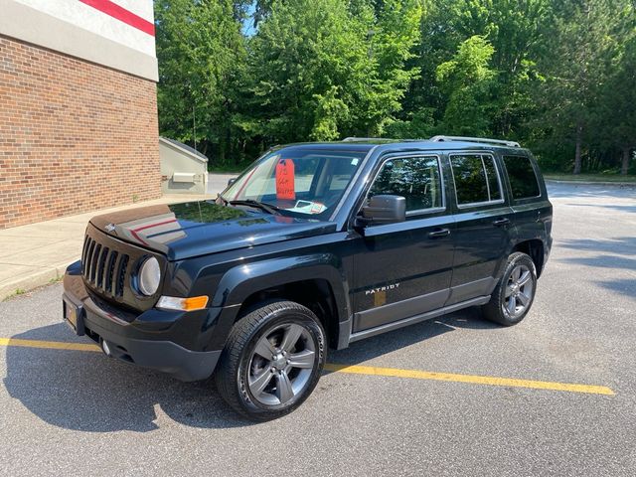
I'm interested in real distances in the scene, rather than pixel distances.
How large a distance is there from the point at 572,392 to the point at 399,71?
1324 inches

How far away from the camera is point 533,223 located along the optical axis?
4.92 metres

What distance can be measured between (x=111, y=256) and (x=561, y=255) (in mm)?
7244

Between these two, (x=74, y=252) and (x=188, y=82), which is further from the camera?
(x=188, y=82)

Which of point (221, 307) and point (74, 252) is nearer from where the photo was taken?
point (221, 307)

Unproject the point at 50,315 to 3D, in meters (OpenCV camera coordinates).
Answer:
(-2.68, 0.77, 4.97)

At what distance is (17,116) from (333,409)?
8.59m

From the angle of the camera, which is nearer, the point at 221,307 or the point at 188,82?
the point at 221,307

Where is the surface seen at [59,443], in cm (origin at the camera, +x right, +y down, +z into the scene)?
(-149, 118, 286)

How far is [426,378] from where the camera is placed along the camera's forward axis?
378cm

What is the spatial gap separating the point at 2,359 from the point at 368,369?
9.52ft

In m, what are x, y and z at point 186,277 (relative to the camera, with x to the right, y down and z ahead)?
(-0.74, 0.22, 2.78)

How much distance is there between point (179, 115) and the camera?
37.7 metres

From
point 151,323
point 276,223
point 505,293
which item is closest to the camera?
point 151,323

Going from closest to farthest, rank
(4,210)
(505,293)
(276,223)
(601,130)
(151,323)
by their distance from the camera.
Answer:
(151,323) < (276,223) < (505,293) < (4,210) < (601,130)

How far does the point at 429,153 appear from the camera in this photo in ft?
13.4

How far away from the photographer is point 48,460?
8.86 ft

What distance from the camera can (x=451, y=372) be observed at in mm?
3887

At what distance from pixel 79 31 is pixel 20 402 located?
30.3 feet

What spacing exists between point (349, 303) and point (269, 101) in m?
34.3

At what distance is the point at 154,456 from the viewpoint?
2760mm

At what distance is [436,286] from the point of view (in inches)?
160

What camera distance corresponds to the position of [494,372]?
3.90 metres
